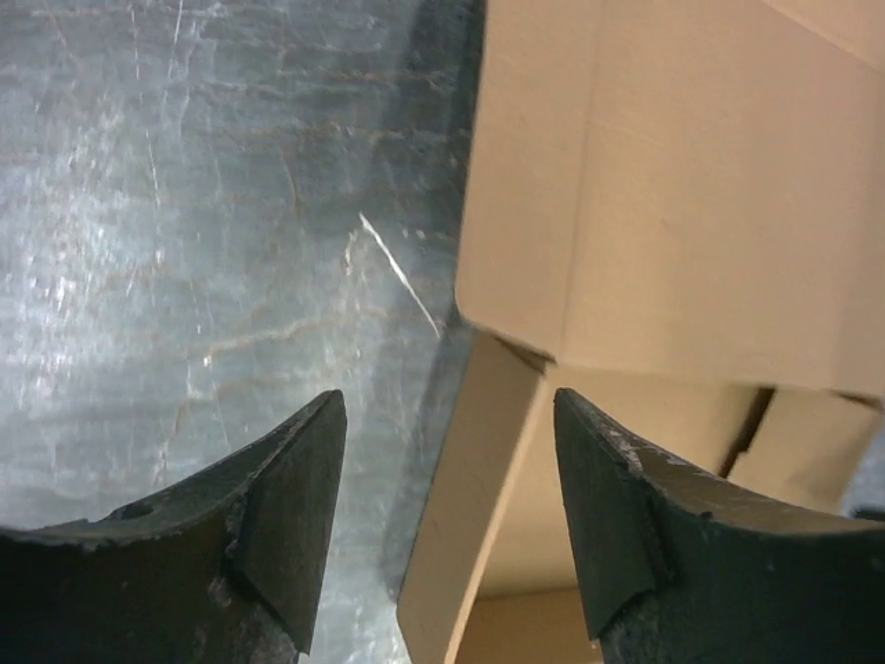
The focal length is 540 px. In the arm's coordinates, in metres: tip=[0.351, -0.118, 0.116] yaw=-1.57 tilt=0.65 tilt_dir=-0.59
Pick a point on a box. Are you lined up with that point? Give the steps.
Box: pixel (484, 498)
Spot straight below the gripper: (353, 302)
Gap right in the picture ≈ 0.041 m
Gap up in the picture ≈ -0.082 m
Picture right, in the arm's axes = (cos(yaw), sin(yaw)) = (cos(-1.57), sin(-1.57)) = (0.001, -1.000)
Picture up, in the arm's axes = (-sin(yaw), cos(yaw)) = (1.000, 0.001)
Move = gap right * picture right + gap up * picture up = 0.041 * (0.001, -1.000) + (-0.082) * (1.000, 0.001) = (-0.082, -0.041) m
New position = tip + move = (0.351, -0.118) + (-0.082, -0.041) = (0.269, -0.159) m
Length of the move = sqrt((-0.082)^2 + (-0.041)^2) = 0.092 m
Lined up (within 0.02 m)? 0.092 >= 0.02, so no
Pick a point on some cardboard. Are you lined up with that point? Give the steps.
Cardboard: pixel (674, 208)
Spot straight below the gripper: (353, 302)
Gap right in the picture ≈ 0.132 m
Gap up in the picture ≈ 0.039 m
Picture right, in the arm's axes = (cos(yaw), sin(yaw)) = (cos(-1.57), sin(-1.57)) = (0.001, -1.000)
Picture up, in the arm's axes = (-sin(yaw), cos(yaw)) = (1.000, 0.001)
Move = gap right * picture right + gap up * picture up = 0.132 * (0.001, -1.000) + 0.039 * (1.000, 0.001) = (0.039, -0.132) m
New position = tip + move = (0.351, -0.118) + (0.039, -0.132) = (0.390, -0.250) m
Length of the move = sqrt(0.039^2 + (-0.132)^2) = 0.138 m
Lined up (within 0.02 m)? 0.138 >= 0.02, so no
